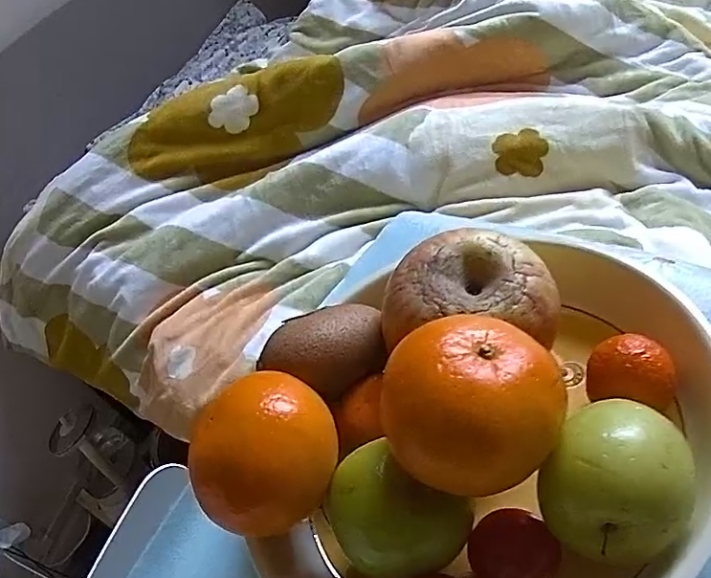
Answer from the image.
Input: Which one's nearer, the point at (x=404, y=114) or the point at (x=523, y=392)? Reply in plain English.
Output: Between the point at (x=404, y=114) and the point at (x=523, y=392), the one more in the foreground is the point at (x=523, y=392).
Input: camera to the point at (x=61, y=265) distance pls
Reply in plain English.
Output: Along the camera's viewing axis, the point at (x=61, y=265) is 85.3cm out.
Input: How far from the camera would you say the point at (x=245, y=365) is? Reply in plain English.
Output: From where the picture was taken, the point at (x=245, y=365) is about 62.2cm away.
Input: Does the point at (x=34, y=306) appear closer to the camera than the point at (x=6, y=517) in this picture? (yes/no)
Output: yes
